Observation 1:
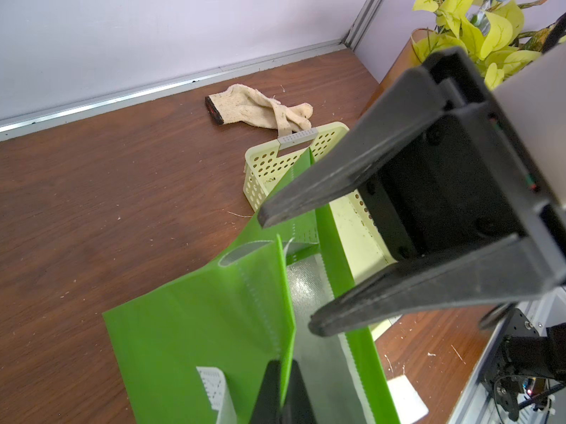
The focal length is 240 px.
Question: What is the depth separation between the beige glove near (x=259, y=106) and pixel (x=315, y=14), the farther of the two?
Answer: 8.7 centimetres.

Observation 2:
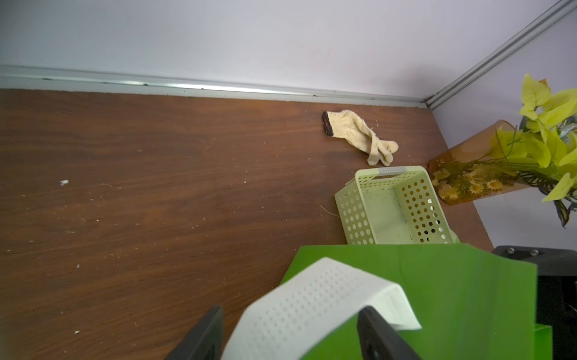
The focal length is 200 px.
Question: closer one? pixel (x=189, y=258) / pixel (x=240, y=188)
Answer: Pixel (x=189, y=258).

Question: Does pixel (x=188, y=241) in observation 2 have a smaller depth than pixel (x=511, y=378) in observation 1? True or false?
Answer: True.

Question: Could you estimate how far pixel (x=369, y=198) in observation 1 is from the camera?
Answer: 14.5 centimetres.

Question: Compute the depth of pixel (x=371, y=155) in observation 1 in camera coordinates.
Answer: 9.6 centimetres.

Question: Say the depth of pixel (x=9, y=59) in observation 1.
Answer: 30.4 centimetres.

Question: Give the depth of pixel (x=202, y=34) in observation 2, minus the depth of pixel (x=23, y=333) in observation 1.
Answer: 7.3 centimetres.

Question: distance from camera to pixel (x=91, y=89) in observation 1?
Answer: 39.2 centimetres.

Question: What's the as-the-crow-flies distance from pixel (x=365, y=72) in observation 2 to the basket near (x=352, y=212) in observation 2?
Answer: 34.7 centimetres.

